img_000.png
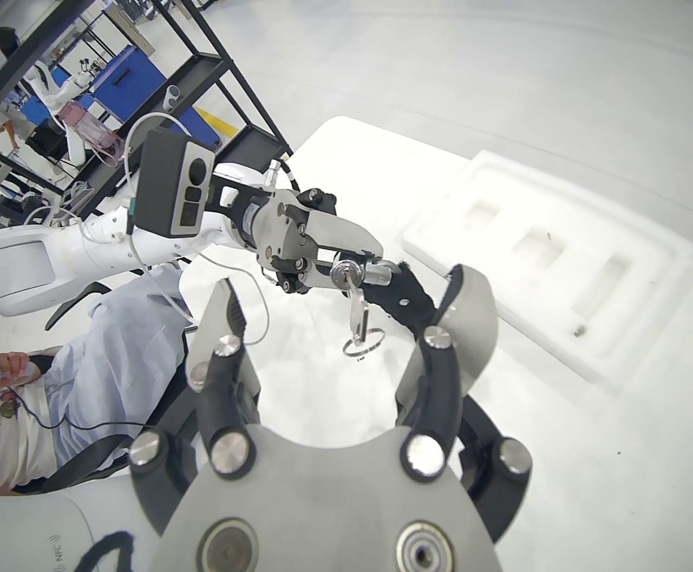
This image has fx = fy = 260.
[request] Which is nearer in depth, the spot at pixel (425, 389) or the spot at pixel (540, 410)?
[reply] spot at pixel (425, 389)
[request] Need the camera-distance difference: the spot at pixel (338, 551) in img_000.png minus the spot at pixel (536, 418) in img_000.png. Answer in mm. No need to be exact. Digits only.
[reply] -247
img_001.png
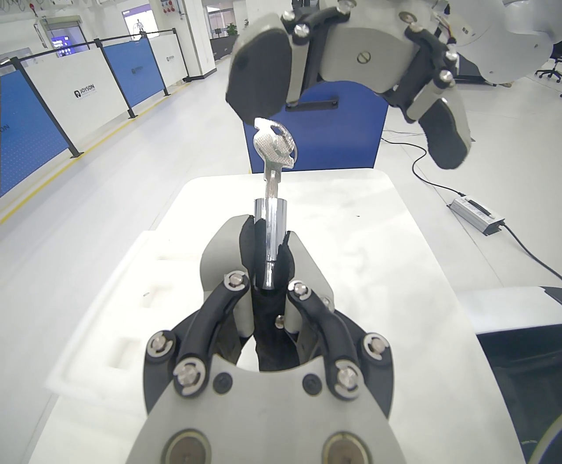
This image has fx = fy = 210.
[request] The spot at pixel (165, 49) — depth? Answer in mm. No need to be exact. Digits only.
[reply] 4267
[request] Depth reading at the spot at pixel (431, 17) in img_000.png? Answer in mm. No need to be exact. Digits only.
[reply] 1760
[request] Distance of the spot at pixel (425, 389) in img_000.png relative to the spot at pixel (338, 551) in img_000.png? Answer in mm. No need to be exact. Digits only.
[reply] 39
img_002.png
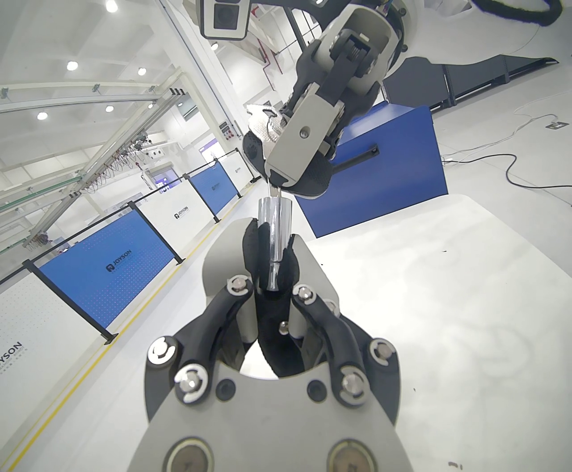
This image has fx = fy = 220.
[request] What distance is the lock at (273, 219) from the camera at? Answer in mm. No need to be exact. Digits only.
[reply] 117
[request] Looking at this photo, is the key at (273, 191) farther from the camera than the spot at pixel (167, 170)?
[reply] no
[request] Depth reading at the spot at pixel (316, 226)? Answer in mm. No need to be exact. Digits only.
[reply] 739
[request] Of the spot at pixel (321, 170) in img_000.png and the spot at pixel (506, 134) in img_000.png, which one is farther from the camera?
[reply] spot at pixel (506, 134) in img_000.png
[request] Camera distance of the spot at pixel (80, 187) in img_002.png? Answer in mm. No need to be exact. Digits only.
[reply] 4466
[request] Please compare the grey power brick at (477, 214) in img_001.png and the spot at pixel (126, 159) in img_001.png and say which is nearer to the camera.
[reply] grey power brick at (477, 214) in img_001.png
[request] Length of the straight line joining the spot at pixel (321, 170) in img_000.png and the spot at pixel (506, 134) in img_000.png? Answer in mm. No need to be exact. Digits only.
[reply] 1086
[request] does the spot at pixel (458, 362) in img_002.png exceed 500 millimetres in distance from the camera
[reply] no
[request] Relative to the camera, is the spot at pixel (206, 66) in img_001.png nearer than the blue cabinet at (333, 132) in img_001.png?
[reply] no
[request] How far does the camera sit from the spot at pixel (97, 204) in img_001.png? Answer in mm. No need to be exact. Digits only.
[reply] 1782
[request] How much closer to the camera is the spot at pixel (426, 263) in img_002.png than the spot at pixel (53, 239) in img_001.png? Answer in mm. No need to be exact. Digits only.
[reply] 1138
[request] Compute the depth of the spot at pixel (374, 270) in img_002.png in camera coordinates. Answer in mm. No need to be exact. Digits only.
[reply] 437
